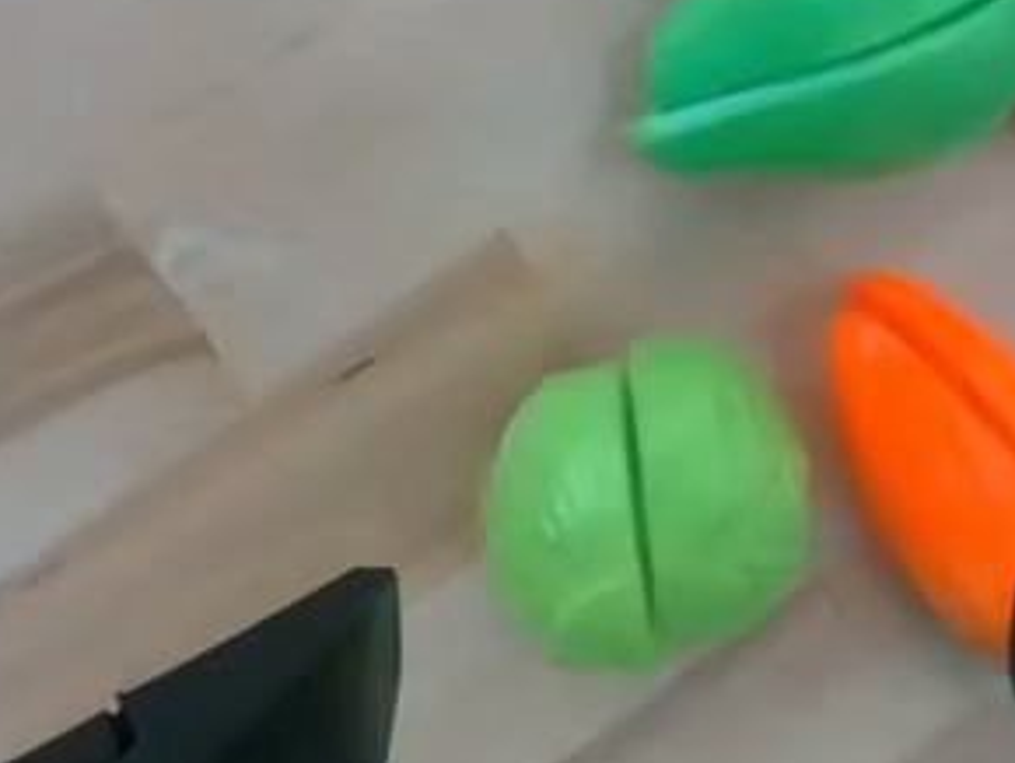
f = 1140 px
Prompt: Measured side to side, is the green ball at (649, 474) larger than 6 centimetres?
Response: No.

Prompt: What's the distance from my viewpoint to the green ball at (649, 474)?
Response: 15.9 centimetres.

